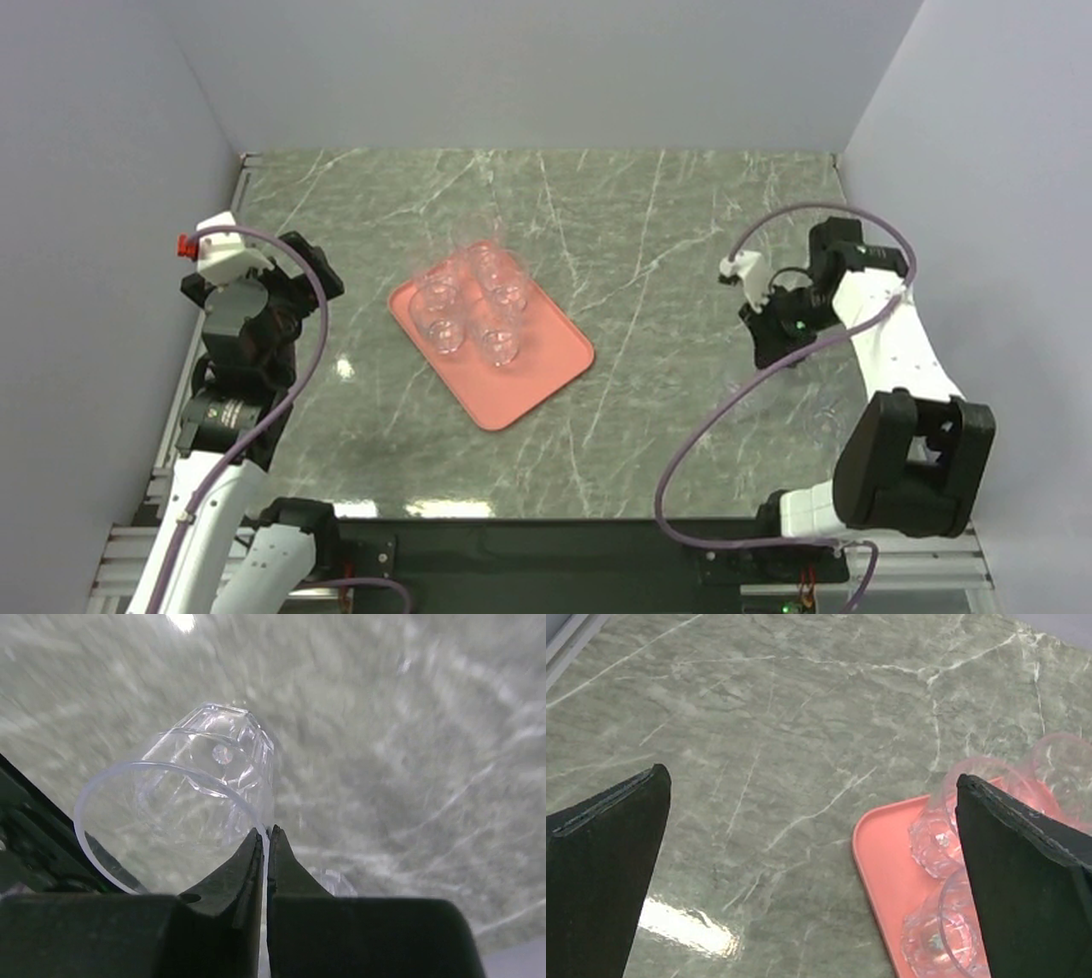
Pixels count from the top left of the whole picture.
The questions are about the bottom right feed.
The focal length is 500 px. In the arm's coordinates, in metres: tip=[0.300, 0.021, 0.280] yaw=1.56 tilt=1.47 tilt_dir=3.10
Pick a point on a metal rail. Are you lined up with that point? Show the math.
Metal rail: at (564, 650)
Going straight down, the gripper lands at: (722, 940)
Gap right in the picture ≈ -0.178 m
Gap up in the picture ≈ 0.244 m
Picture right, in the arm's axes = (cos(yaw), sin(yaw)) = (cos(1.56), sin(1.56)) = (0.011, 1.000)
Picture up, in the arm's axes = (-sin(yaw), cos(yaw)) = (-1.000, 0.011)
Move = gap right * picture right + gap up * picture up = -0.178 * (0.011, 1.000) + 0.244 * (-1.000, 0.011) = (-0.246, -0.175) m
Goal = tip + move = (0.300, 0.021) + (-0.246, -0.175) = (0.054, -0.154) m
Distance to move = sqrt((-0.246)^2 + (-0.175)^2) = 0.302 m
Lined up (within 0.02 m)? 0.302 >= 0.02, so no
